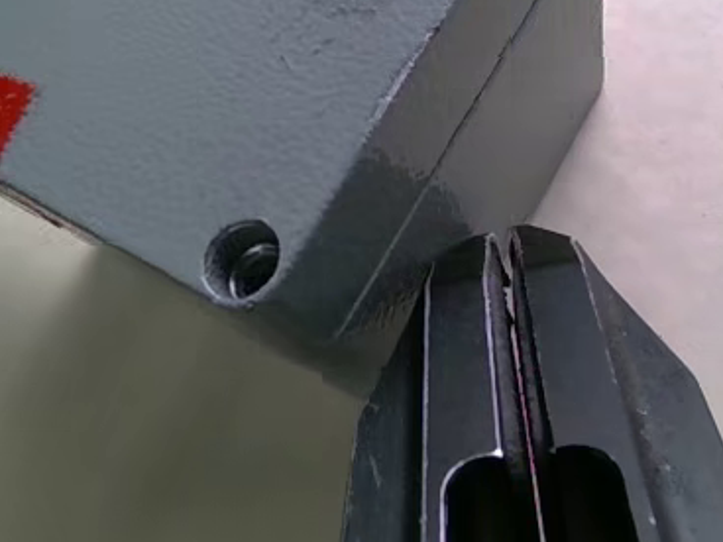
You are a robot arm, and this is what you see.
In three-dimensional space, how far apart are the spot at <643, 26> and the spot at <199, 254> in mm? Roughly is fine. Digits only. 93
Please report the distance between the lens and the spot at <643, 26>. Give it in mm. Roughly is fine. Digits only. 128
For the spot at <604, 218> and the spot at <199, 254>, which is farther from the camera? spot at <604, 218>
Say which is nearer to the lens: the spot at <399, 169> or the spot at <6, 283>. spot at <399, 169>
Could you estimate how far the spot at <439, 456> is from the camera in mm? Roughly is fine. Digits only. 65
